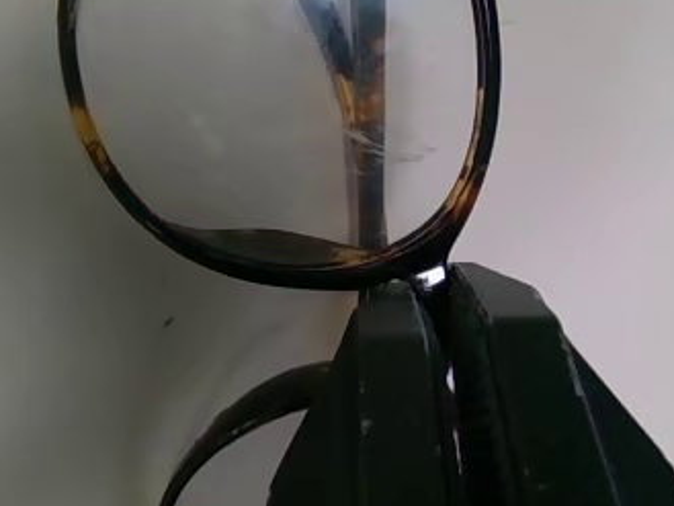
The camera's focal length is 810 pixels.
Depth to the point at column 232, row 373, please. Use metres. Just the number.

0.116

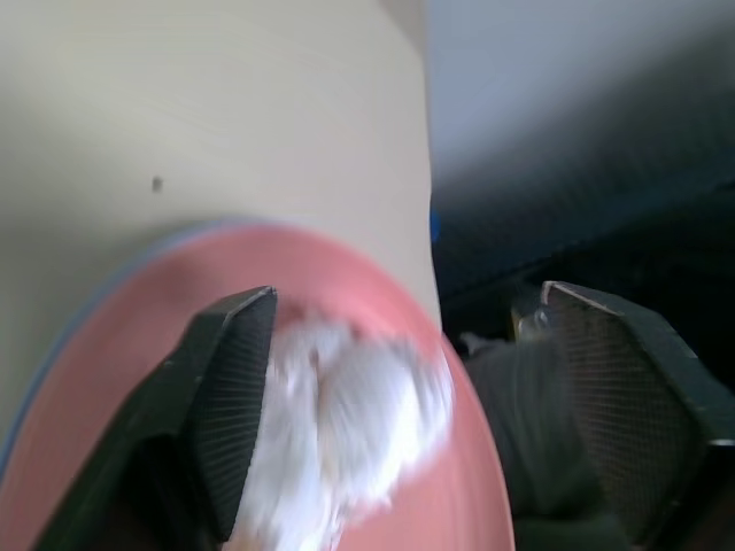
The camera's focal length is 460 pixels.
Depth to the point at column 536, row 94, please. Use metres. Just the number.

0.876

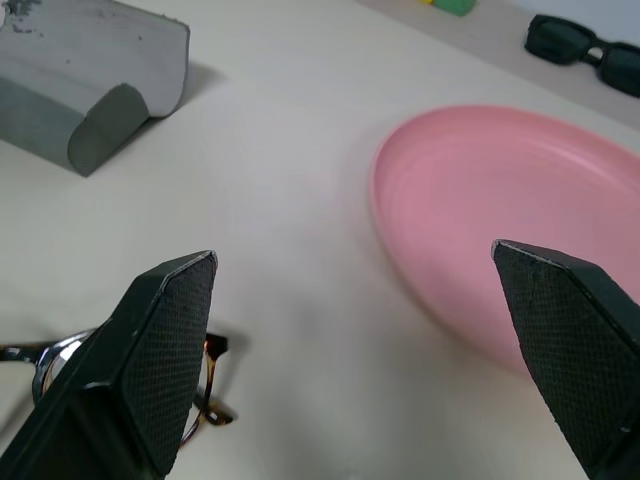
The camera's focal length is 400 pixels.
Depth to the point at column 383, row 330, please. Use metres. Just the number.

0.173

